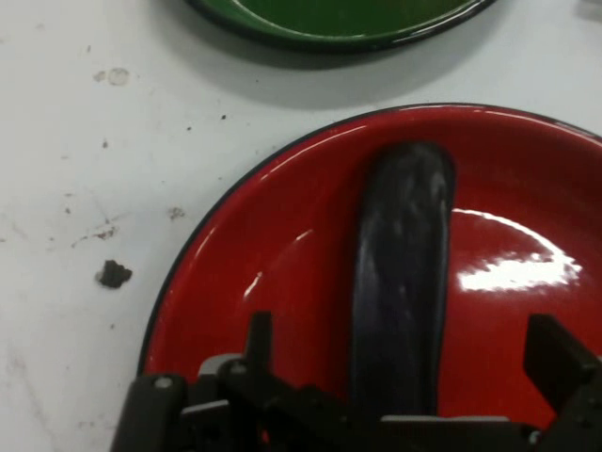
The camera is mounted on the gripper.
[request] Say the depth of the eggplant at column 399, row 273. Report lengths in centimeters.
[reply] 22.2
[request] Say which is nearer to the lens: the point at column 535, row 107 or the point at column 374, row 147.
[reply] point at column 374, row 147
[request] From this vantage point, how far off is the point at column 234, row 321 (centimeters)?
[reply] 25.1
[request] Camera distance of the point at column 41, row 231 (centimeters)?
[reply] 28.8
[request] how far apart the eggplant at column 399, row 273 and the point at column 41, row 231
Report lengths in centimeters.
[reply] 18.2
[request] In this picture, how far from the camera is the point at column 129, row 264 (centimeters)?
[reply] 27.7
